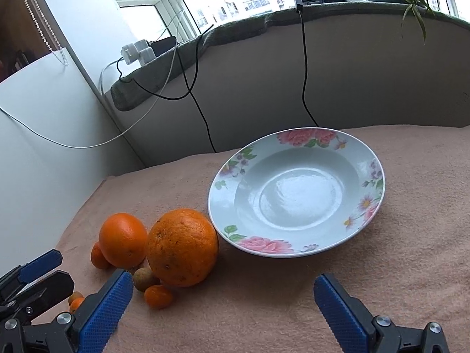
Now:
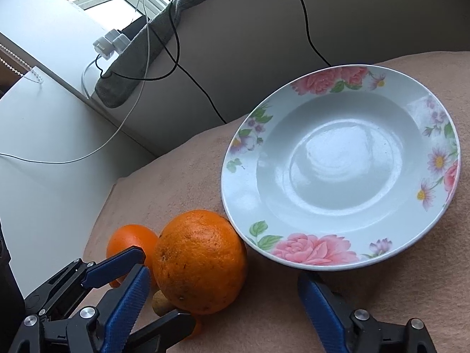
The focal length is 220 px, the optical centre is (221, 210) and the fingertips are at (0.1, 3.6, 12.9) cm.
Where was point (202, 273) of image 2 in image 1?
[188, 248]
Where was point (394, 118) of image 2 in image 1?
[344, 172]
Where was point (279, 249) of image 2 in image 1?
[243, 242]
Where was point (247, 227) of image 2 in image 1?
[222, 227]
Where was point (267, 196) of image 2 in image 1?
[240, 210]
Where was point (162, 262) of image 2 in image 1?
[157, 239]
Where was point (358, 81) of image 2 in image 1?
[326, 141]
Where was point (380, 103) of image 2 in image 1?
[338, 160]
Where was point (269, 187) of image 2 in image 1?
[243, 205]
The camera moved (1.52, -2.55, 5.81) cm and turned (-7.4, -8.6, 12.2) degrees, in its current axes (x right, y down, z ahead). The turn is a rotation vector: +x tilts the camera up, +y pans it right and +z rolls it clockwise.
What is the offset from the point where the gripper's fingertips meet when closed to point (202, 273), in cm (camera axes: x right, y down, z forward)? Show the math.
Same point in image 1: (188, 248)
Lens distortion: small
With the camera's turn undone = (188, 248) rotated by (7.4, 8.6, -12.2) degrees = (227, 222)
Shift in y = 222 - 273 = -51 px
Pixels from centre = 222 - 210 = 12 px
Depth = (focal length × move down - pixels from centre × move ahead) / shift = (220 × (-2.55) - 12 × 5.81) / (-51) = (-561 - 69.72) / (-51) = -630.72 / (-51) = 12.4 cm
Right of the camera = (x - centre x) × depth / focal length = (202 - 221) × 12.4 / 220 = -1.1 cm
Down from the camera = (y - centre y) × depth / focal length = (273 - 210) × 12.4 / 220 = 3.6 cm
Offset = (right, down, depth) - fingertips = (-1.1, 3.6, 12.4) - (0.1, 3.6, 12.9) = (-1.2, 0.0, -0.5) cm
Between the fingers? yes
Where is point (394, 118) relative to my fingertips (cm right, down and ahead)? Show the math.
Same point in image 1: (344, 172)
Lens distortion: too large to triangulate
Depth ≈ 11.6 cm
Right of the camera ≈ 13.0 cm
Down from the camera ≈ -7.0 cm
Offset = (right, down, depth) - fingertips = (13.0, -7.0, 11.6) - (0.1, 3.6, 12.9) = (12.9, -10.6, -1.3) cm
Between the fingers? no
